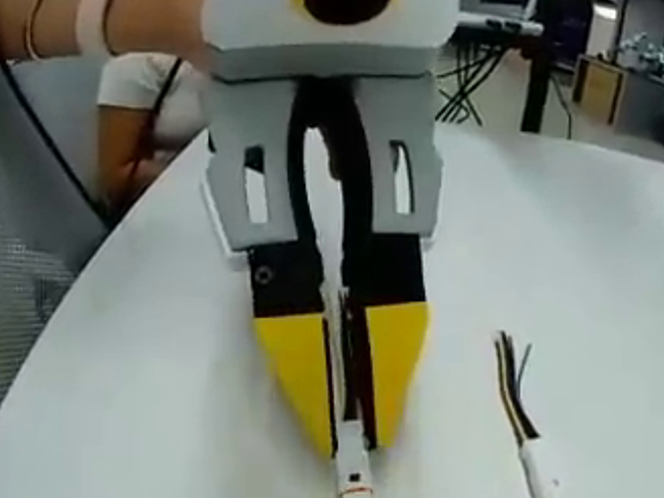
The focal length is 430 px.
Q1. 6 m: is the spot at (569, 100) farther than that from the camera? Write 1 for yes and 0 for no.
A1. 0

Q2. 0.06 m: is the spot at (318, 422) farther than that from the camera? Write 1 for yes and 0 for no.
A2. 1

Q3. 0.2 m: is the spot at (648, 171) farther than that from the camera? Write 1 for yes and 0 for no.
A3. 1

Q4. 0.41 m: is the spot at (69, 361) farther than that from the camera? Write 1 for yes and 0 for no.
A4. 0

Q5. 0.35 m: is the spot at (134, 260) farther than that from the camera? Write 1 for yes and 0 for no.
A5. 0

